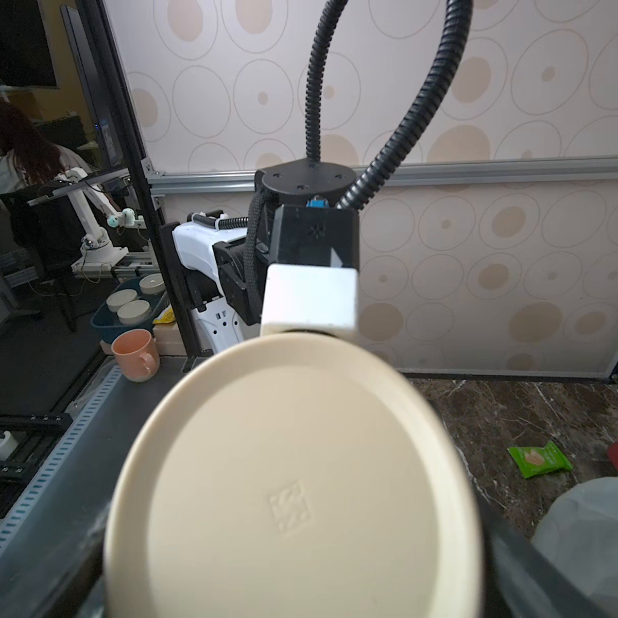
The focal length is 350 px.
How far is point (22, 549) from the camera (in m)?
0.567
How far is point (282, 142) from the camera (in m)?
0.623
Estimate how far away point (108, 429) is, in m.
0.742
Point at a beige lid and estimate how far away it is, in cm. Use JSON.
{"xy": [295, 503], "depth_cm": 7.3}
